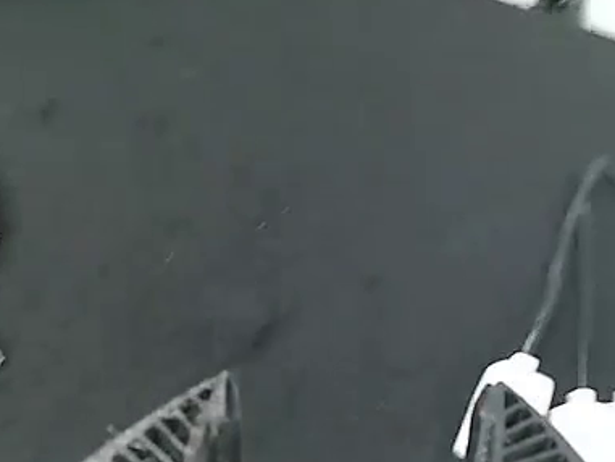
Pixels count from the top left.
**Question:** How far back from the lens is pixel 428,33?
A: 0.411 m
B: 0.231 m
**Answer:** A

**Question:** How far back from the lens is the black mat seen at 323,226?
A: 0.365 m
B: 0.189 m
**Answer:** A

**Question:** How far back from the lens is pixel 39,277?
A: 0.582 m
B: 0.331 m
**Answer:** B

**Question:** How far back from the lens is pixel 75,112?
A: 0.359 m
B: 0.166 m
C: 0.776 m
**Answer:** A

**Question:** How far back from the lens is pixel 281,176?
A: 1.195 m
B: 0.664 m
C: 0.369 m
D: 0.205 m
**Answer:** C

